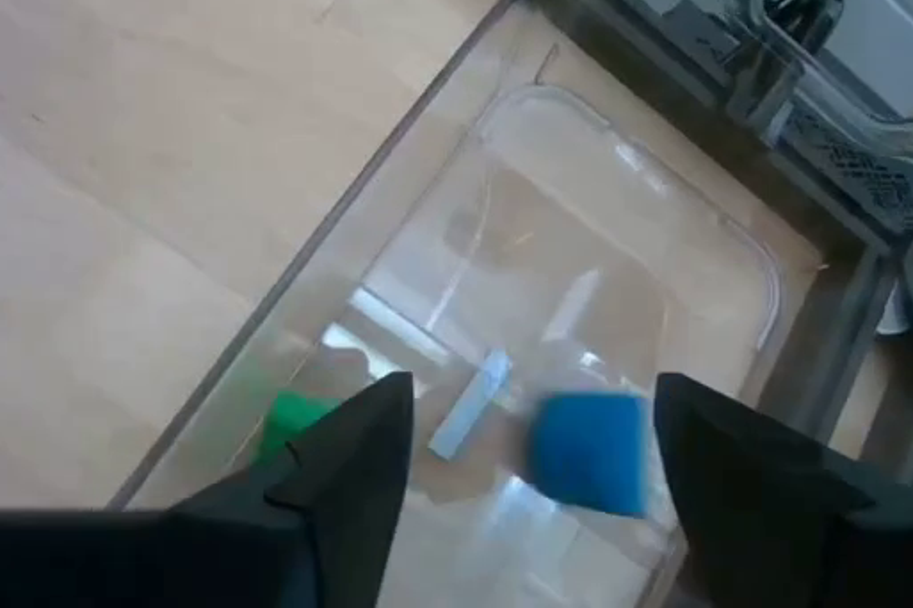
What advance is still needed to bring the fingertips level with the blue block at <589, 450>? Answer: Estimated 0.058 m.
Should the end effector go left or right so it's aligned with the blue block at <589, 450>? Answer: The blue block at <589, 450>? right.
